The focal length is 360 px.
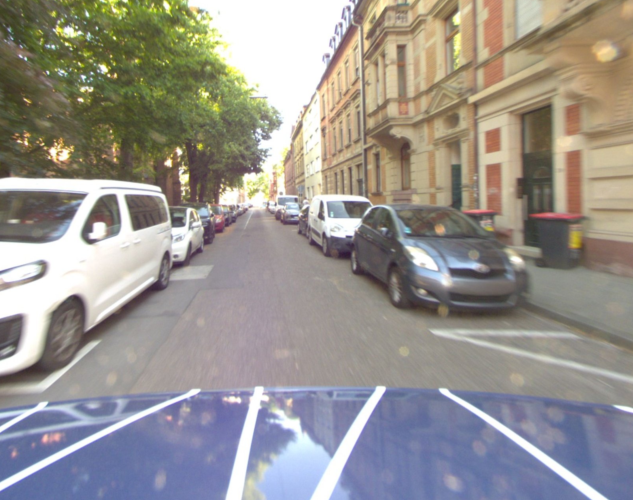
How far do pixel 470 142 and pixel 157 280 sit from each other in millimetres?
9540

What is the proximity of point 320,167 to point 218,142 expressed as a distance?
543 inches

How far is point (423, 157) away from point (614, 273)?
25.6ft

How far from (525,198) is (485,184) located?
1.35 m

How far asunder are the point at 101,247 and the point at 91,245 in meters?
0.35

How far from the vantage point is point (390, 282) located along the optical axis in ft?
18.7

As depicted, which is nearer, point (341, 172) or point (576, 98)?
point (576, 98)

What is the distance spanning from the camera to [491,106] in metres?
9.89

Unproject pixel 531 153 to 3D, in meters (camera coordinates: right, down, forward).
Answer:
(5.07, -2.39, 9.42)

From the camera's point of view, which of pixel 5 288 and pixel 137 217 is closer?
pixel 5 288

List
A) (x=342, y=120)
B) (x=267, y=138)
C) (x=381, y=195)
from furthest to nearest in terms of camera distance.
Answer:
(x=267, y=138)
(x=342, y=120)
(x=381, y=195)

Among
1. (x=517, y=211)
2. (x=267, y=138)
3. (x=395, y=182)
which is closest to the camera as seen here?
(x=517, y=211)

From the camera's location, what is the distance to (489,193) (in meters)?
10.4

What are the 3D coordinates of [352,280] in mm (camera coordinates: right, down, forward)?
(680, 619, 7953)

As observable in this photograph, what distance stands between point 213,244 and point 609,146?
12.3 m

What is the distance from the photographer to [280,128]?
37248 millimetres

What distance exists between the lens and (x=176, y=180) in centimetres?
5399

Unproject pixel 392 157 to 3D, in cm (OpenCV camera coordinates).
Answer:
(329, -423, 1660)

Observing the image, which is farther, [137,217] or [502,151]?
[502,151]

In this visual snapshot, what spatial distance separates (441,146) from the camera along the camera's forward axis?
41.4ft

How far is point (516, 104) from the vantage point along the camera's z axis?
9.01m

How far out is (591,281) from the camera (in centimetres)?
752

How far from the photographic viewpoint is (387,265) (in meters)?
5.69
